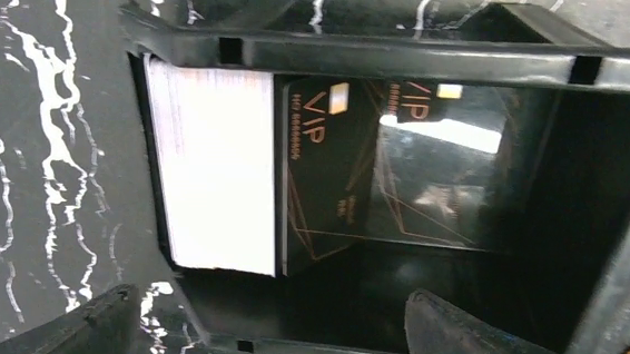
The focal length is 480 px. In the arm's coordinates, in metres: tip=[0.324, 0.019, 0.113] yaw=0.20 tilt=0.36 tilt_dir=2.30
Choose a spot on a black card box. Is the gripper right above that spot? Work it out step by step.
Black card box: pixel (610, 141)
Where the gripper would land: (295, 222)
Gap right in the picture ≈ 0.099 m
Gap up in the picture ≈ 0.042 m
Picture right, in the arm's axes = (cos(yaw), sin(yaw)) = (cos(0.20), sin(0.20)) = (0.980, 0.199)
Picture up, in the arm's axes = (-sin(yaw), cos(yaw)) = (-0.199, 0.980)
Move = gap right × picture right + gap up × picture up = 0.099 × (0.980, 0.199) + 0.042 × (-0.199, 0.980) = (0.089, 0.061) m
New position = tip + move = (0.324, 0.019) + (0.089, 0.061) = (0.413, 0.080) m
Distance to move = √(0.089² + 0.061²) = 0.108 m
Lined up (within 0.02 m)? 0.108 ≥ 0.02, so no
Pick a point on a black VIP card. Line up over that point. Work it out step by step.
Black VIP card: pixel (331, 114)
Where the gripper would land: (295, 222)
Gap right in the picture ≈ 0.010 m
Gap up in the picture ≈ 0.038 m
Picture right, in the arm's axes = (cos(yaw), sin(yaw)) = (cos(0.20), sin(0.20)) = (0.980, 0.199)
Picture up, in the arm's axes = (-sin(yaw), cos(yaw)) = (-0.199, 0.980)
Move = gap right × picture right + gap up × picture up = 0.010 × (0.980, 0.199) + 0.038 × (-0.199, 0.980) = (0.002, 0.039) m
New position = tip + move = (0.324, 0.019) + (0.002, 0.039) = (0.326, 0.058) m
Distance to move = √(0.002² + 0.039²) = 0.039 m
Lined up before moving (within 0.02 m)? 0.039 ≥ 0.02, so no
